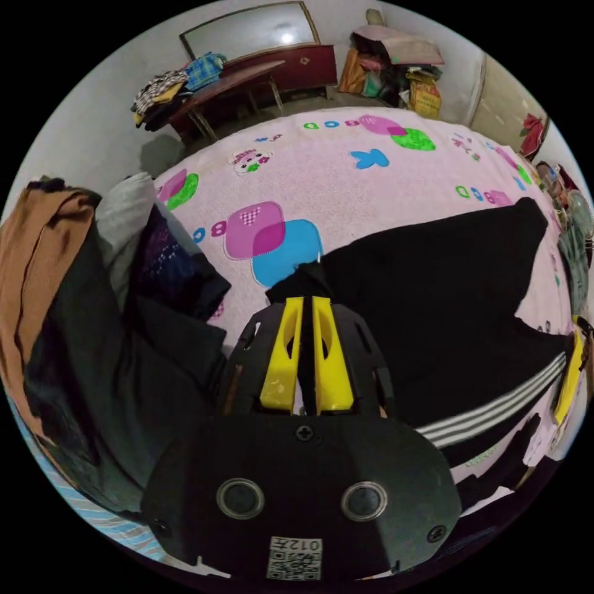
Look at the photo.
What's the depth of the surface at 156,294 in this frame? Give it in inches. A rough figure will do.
8 in

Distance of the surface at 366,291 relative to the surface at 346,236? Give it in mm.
95 mm

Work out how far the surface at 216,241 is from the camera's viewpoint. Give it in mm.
291 mm

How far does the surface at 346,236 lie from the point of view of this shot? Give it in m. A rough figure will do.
0.24 m

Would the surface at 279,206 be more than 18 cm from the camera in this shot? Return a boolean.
true

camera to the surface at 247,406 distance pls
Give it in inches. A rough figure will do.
2 in

